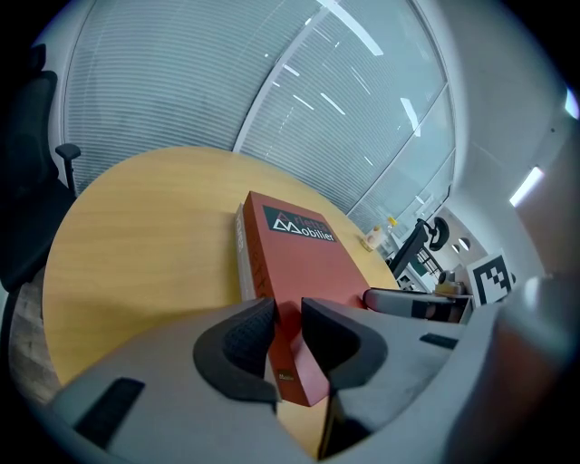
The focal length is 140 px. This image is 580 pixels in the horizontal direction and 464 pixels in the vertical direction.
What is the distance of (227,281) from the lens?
0.161 meters

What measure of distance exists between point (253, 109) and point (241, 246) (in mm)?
647

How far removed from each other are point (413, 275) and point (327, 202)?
3.160 feet

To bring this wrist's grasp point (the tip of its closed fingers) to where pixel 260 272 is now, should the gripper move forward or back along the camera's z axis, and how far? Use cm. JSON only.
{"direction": "forward", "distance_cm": 2.6}

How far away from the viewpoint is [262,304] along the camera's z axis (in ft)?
0.319

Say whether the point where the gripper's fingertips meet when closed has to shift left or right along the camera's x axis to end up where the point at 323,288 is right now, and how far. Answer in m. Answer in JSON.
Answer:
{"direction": "right", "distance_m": 0.030}

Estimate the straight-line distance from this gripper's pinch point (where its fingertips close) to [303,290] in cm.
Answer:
2.3

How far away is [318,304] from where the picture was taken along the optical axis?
0.092 meters

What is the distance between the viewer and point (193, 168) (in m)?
0.307

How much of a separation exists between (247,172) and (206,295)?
44.2cm

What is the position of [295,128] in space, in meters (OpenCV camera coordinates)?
(0.034, -0.543, 0.612)

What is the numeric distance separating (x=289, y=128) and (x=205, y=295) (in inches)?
30.49

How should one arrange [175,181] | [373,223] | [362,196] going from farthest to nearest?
1. [373,223]
2. [362,196]
3. [175,181]

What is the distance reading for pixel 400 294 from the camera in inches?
4.71

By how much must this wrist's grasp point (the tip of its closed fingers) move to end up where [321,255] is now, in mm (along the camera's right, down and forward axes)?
(34, -23, 67)

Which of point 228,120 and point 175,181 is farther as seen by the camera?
point 228,120

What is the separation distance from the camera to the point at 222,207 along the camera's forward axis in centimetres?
25.6

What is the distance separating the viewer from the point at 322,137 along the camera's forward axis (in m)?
0.683

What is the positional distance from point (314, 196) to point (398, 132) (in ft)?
2.988

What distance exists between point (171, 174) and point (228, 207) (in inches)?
6.53

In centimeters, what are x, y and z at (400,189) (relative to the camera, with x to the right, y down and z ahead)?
(123.5, -47.6, 124.8)

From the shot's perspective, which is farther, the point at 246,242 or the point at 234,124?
the point at 234,124

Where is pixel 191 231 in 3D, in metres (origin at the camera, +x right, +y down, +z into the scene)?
(-0.146, -0.001, 0.180)

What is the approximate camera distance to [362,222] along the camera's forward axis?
1461mm

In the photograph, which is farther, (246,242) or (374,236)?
(374,236)

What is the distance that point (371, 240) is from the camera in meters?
0.521

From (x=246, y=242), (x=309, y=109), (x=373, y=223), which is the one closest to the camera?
(x=246, y=242)
